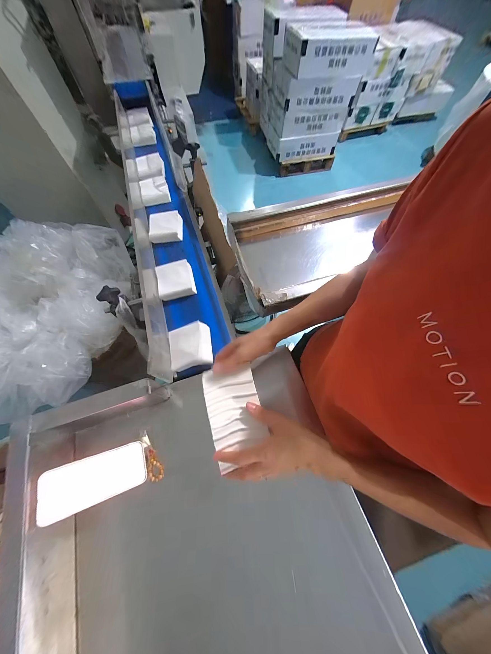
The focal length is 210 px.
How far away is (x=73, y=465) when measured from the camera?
365mm

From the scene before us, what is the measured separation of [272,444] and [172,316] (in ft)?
1.299

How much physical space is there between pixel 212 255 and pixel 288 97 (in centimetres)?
203.5

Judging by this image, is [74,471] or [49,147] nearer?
[74,471]

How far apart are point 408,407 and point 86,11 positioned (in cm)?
251.3

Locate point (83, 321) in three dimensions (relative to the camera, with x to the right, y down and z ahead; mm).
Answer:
(-533, -18, 694)

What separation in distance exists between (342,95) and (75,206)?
2294mm

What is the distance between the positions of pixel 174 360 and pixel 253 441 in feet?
0.766

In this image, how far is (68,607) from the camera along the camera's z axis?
1.056 ft

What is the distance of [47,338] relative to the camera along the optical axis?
0.686 metres

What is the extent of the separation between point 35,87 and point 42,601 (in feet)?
5.681

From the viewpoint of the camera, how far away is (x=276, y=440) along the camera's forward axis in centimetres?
32.5

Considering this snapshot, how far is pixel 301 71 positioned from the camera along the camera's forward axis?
157.2cm

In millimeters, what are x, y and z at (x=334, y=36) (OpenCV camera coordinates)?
(615, -2017, 1468)

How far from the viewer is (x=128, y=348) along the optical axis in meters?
0.894

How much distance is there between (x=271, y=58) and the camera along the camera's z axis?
1737 mm

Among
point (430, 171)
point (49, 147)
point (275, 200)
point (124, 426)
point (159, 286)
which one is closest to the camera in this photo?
point (430, 171)

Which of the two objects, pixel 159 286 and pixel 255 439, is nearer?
pixel 255 439

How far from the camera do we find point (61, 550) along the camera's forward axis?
1.126 ft

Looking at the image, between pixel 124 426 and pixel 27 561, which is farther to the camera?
pixel 124 426

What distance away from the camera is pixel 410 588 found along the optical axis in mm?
996

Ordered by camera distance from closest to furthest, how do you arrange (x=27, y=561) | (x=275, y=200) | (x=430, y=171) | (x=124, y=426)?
(x=430, y=171) < (x=27, y=561) < (x=124, y=426) < (x=275, y=200)

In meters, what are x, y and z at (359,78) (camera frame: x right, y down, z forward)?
(0.892, -1.945, 1.653)
